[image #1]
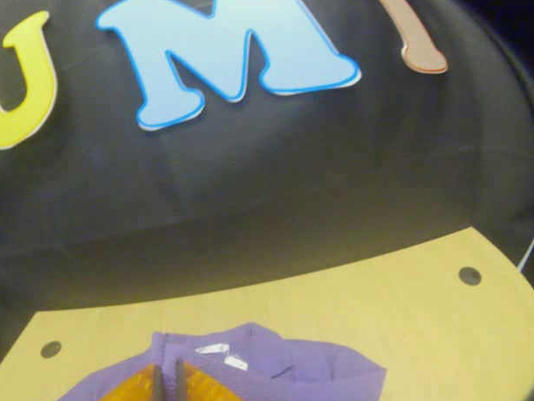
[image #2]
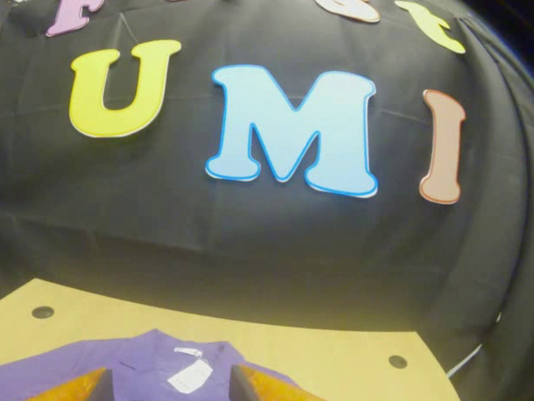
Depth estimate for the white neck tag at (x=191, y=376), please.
approx. 14.0 in
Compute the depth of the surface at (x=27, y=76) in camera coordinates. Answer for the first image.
approx. 12.9 in
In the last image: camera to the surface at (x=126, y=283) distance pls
approx. 22.7 in
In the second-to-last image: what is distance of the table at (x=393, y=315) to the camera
approx. 14.7 in
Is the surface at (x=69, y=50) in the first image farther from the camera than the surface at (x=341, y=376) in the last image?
no
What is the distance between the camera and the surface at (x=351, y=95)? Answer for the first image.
approx. 15.8 in
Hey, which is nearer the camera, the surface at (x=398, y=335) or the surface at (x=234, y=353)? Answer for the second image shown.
the surface at (x=234, y=353)
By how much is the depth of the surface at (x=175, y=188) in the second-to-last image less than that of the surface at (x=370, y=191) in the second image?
5.2 in
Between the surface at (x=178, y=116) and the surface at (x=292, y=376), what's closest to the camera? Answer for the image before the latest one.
the surface at (x=292, y=376)
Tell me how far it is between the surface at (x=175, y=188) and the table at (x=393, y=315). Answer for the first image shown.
approx. 16.4 in
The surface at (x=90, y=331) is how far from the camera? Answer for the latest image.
approx. 16.0 in
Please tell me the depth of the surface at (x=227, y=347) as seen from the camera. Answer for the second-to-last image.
approx. 13.6 in
